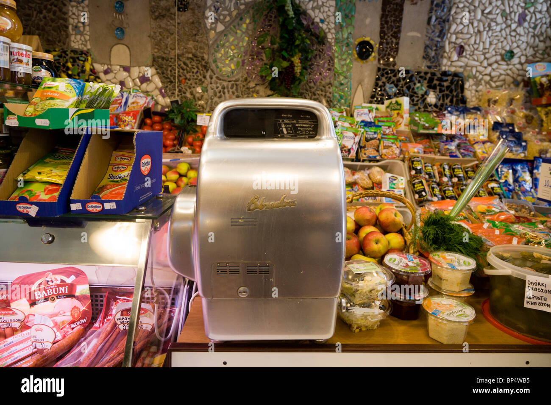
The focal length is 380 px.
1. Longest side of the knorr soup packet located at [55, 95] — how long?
0.156 m.
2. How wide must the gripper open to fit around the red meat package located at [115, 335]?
0.191 m.
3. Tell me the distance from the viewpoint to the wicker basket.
1.170 m.
